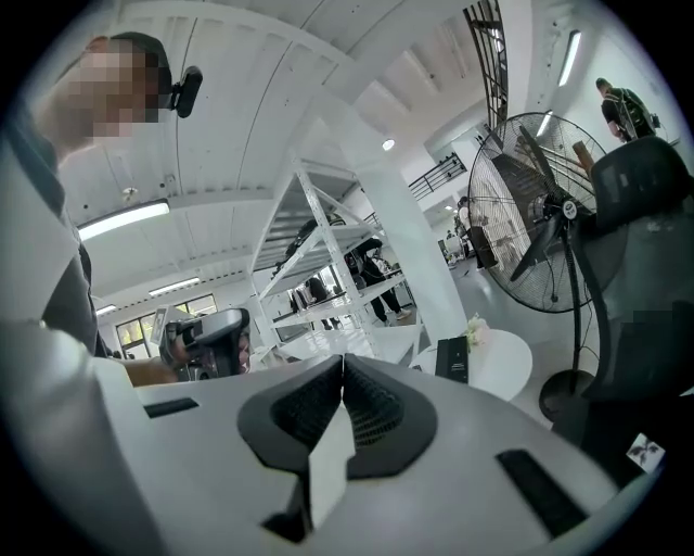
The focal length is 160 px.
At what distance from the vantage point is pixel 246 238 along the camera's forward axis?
3234 mm

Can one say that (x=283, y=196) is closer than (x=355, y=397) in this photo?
No

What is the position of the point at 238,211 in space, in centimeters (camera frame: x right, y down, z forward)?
(-180.9, -106.8, 230.9)

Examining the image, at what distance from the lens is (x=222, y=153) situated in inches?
49.62

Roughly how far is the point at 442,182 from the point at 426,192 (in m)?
0.689

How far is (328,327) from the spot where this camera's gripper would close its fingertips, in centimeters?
442.8

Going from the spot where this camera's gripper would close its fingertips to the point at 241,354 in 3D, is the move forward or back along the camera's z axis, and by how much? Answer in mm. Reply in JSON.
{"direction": "forward", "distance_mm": 98}

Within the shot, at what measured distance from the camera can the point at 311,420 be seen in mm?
70

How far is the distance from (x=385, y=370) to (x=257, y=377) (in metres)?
0.066

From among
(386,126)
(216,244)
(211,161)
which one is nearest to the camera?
(211,161)

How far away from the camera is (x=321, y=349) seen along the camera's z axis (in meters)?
1.596

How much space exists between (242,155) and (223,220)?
1352 mm

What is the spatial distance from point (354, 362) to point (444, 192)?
6471mm

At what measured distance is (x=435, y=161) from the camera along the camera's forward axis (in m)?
4.833

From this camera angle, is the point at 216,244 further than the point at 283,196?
Yes

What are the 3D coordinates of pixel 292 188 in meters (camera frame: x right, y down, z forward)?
(-0.376, -0.593, 1.004)

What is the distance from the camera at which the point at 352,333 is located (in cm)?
168.1

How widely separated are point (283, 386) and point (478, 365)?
70.7 cm

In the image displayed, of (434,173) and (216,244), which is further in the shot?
(434,173)

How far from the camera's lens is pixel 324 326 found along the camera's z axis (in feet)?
13.950

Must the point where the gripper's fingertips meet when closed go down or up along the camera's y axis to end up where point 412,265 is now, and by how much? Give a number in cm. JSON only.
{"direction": "up", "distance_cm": 11.9}

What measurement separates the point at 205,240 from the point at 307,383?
3694 millimetres

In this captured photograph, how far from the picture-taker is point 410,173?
5499mm

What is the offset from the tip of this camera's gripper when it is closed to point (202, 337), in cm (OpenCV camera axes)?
(-19.0, 3.0, 6.5)

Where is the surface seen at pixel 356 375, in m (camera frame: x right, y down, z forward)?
(0.005, 0.058, 0.087)

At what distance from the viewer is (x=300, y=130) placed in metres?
1.341

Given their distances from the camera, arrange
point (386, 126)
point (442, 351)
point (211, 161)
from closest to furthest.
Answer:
point (442, 351) < point (211, 161) < point (386, 126)
